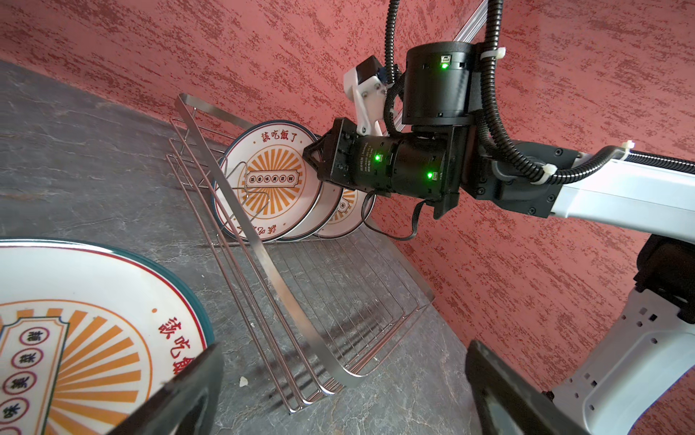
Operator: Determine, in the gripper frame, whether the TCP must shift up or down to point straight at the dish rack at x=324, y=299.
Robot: down
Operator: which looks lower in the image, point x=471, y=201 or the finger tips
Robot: the finger tips
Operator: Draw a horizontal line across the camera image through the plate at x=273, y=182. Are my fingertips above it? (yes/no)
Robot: no
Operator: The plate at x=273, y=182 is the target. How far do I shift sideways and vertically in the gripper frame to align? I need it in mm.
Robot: left: 100 mm, down: 32 mm
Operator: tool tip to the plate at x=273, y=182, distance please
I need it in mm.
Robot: ~303 mm
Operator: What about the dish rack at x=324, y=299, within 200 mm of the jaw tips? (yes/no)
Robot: no
